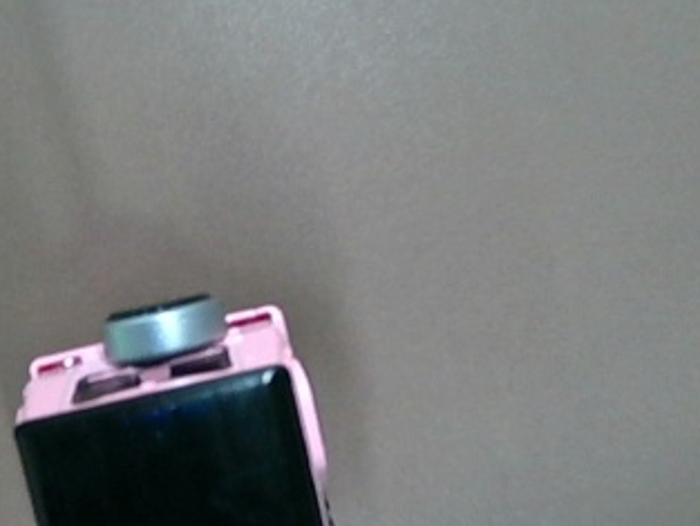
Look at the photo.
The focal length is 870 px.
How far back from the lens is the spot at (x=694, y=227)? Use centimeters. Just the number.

19.6

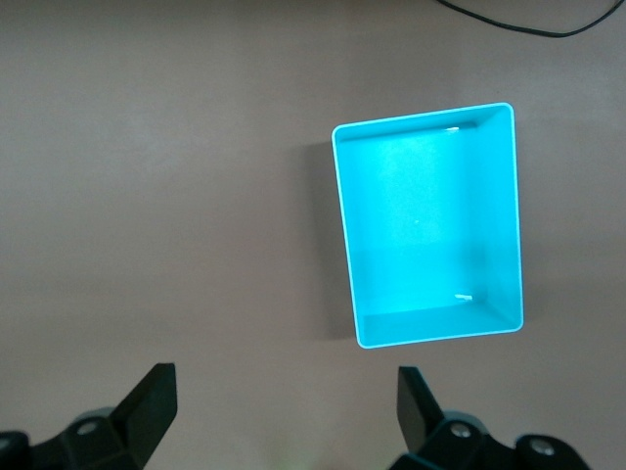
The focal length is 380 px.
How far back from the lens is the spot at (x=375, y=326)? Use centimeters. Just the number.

60.8

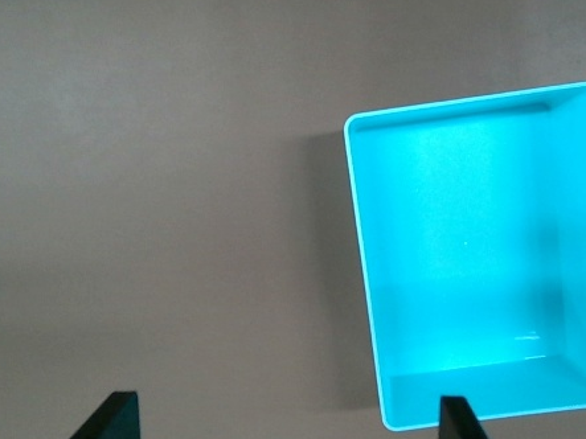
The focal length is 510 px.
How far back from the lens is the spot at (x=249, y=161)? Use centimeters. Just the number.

58.9

